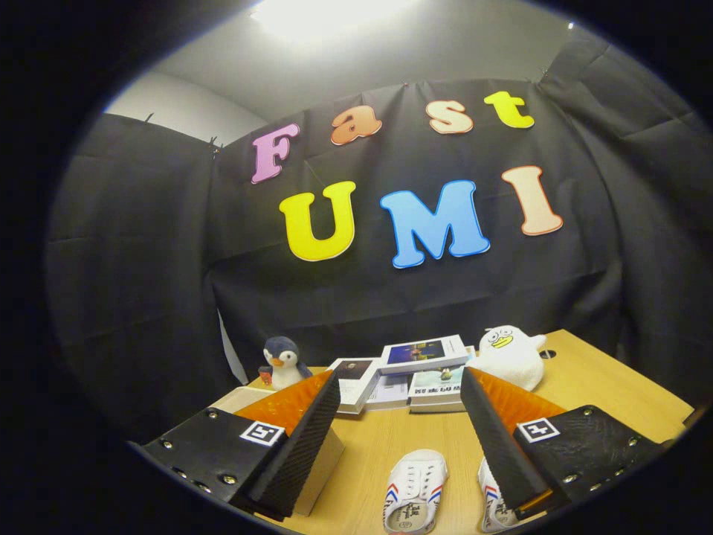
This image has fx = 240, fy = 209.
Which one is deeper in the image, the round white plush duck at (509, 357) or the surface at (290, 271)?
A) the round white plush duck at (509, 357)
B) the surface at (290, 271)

B)

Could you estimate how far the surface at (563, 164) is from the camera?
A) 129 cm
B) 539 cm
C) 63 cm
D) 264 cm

C)

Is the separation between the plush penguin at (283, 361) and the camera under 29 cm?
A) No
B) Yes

A)

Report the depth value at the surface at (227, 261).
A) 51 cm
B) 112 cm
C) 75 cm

B)

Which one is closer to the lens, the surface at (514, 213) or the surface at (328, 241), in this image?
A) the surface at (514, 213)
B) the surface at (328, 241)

A)

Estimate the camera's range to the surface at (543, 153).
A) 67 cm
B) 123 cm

A)

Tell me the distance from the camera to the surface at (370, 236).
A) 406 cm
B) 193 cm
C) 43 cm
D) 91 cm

D)

